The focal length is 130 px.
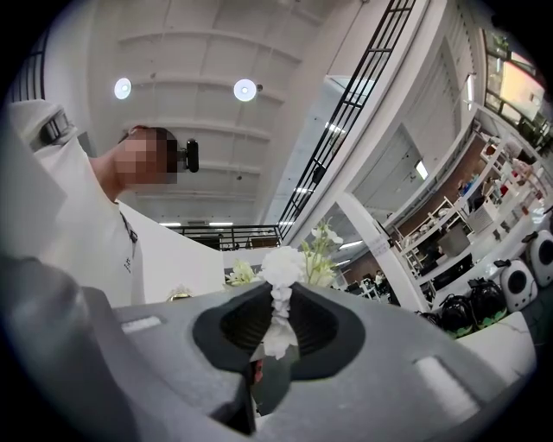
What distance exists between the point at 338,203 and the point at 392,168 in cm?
169.4

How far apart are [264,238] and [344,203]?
114.38 inches

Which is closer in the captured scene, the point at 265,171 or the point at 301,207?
the point at 301,207

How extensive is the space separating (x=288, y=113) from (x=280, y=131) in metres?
0.678

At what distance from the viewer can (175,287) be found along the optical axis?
112.7 centimetres

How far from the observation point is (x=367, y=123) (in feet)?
4.651

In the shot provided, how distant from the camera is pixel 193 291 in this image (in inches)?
48.04

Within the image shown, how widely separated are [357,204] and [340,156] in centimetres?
80.1

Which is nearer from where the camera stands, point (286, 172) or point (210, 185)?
point (210, 185)

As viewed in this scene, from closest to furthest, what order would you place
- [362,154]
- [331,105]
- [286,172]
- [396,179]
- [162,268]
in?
[162,268], [362,154], [396,179], [331,105], [286,172]

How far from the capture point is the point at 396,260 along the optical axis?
1.234 metres

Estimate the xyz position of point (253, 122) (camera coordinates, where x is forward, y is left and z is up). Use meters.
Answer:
(4.031, 0.942, 3.445)

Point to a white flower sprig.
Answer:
[282,264]

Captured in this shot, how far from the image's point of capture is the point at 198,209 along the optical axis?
5.847m

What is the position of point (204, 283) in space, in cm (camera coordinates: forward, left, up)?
(134.0, 89.7, -77.5)

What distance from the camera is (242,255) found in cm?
338.5

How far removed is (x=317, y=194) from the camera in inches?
93.76

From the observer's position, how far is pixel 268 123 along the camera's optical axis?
422.0 centimetres
